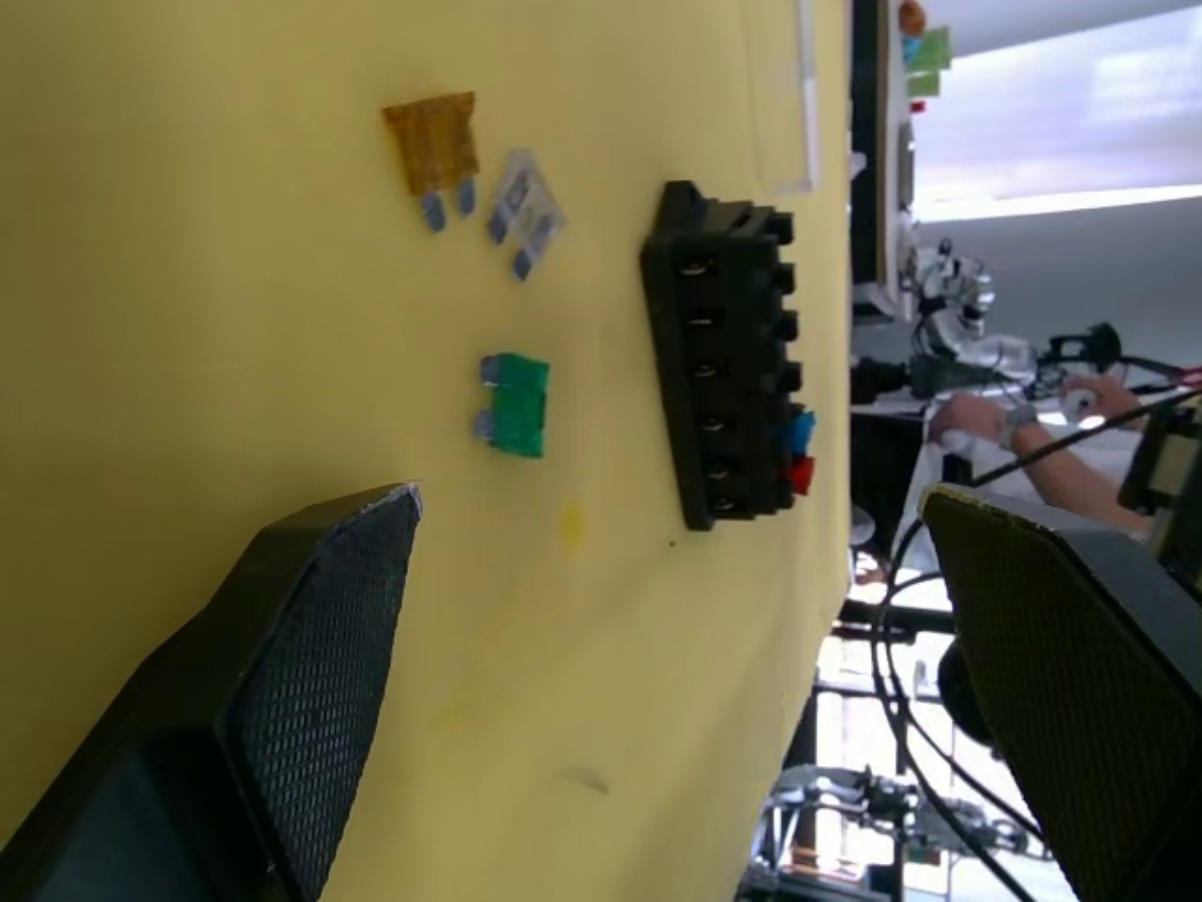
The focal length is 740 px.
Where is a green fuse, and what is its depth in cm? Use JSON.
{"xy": [511, 427], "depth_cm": 13.1}
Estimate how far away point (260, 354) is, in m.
0.08
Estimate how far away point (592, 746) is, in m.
0.16
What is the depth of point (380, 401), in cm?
10.0
